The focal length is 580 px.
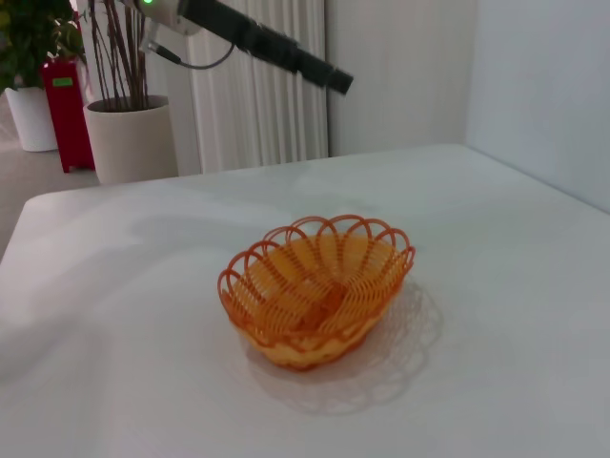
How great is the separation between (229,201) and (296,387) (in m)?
0.339

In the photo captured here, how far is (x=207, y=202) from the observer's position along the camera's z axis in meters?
0.668

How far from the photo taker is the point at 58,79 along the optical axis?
281.9cm

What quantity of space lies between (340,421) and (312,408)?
0.020 metres

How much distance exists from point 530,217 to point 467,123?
0.270 metres

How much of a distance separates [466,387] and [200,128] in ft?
4.746

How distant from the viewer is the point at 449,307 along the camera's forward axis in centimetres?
44.1

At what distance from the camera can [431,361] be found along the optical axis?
1.257 ft

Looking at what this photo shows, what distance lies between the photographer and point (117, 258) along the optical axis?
0.544 m

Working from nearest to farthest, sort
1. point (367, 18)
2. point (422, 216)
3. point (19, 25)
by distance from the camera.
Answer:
point (422, 216) → point (367, 18) → point (19, 25)

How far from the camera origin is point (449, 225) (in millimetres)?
580

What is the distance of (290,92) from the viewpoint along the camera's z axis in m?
1.620

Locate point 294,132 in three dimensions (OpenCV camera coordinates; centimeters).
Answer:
(-5.0, -28.5, 167.6)

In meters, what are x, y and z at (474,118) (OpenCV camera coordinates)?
(0.226, -0.154, 0.803)

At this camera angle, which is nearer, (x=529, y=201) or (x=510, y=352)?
(x=510, y=352)

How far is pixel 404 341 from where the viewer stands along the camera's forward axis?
15.92 inches

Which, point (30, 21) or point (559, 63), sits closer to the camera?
point (559, 63)

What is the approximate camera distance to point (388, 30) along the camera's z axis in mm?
1155

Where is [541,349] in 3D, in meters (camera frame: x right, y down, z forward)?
(0.154, 0.080, 0.390)

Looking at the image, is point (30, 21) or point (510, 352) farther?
point (30, 21)

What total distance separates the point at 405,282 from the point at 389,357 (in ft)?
0.338

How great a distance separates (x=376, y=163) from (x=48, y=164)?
2.818 meters

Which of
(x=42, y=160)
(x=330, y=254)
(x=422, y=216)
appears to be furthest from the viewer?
(x=42, y=160)
